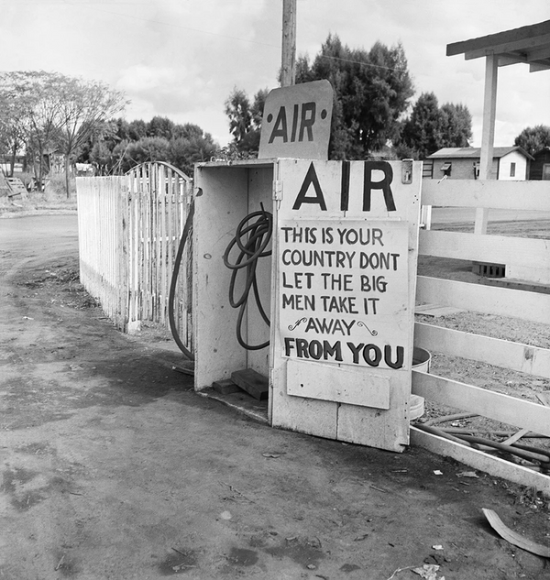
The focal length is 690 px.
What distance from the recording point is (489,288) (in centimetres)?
420

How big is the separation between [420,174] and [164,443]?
2438 millimetres

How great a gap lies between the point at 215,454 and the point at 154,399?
1351 mm

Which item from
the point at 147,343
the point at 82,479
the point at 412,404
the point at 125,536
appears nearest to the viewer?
the point at 125,536

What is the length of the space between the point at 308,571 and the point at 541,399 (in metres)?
3.53

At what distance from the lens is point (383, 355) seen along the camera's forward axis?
4.45 m

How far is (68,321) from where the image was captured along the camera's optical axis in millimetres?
9047

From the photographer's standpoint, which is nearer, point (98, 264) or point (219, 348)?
point (219, 348)

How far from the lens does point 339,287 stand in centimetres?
459

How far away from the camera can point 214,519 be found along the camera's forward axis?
358 centimetres

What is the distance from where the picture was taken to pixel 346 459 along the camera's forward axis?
440 centimetres

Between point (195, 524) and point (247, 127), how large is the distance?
57.1m

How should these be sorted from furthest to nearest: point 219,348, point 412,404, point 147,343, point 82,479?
point 147,343, point 219,348, point 412,404, point 82,479

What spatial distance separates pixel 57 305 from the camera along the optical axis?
33.6 ft

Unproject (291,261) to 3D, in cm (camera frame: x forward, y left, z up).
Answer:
(475, -11, 20)

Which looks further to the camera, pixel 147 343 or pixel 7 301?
pixel 7 301

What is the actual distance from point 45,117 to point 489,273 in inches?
1769

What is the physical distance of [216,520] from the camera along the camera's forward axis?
3561 mm

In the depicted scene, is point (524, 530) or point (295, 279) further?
point (295, 279)

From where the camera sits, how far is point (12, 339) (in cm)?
784

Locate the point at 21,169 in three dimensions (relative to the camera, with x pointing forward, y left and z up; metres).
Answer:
(67.19, 24.70, 11.70)

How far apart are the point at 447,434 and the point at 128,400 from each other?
253cm

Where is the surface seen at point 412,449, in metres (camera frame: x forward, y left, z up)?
(4.54, -0.90, -1.05)
